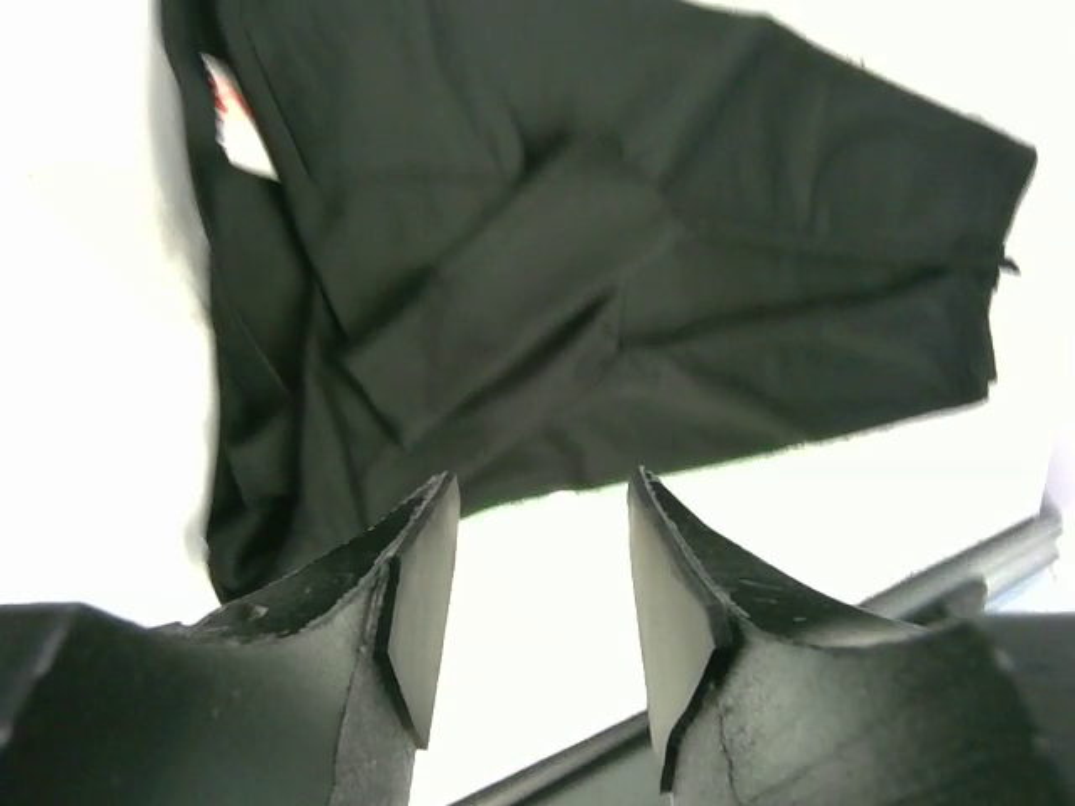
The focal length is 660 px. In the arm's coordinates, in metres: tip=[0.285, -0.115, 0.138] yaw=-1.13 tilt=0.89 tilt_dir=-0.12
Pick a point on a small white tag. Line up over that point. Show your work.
Small white tag: pixel (237, 133)
Spot straight below the gripper: (365, 411)
Gap right in the image ≈ -0.038 m
Gap up in the image ≈ 0.098 m
Image right, in the arm's axes = (cos(yaw), sin(yaw)) = (cos(-1.13), sin(-1.13)) = (0.427, -0.904)
Image up, in the arm's axes = (-sin(yaw), cos(yaw)) = (0.904, 0.427)
Move = gap right × image right + gap up × image up = -0.038 × (0.427, -0.904) + 0.098 × (0.904, 0.427) = (0.072, 0.076) m
Target = tip + move = (0.285, -0.115) + (0.072, 0.076) = (0.357, -0.039) m
Distance to move = √(0.072² + 0.076²) = 0.105 m
Lined up before the move (within 0.02 m)? 0.105 ≥ 0.02, so no
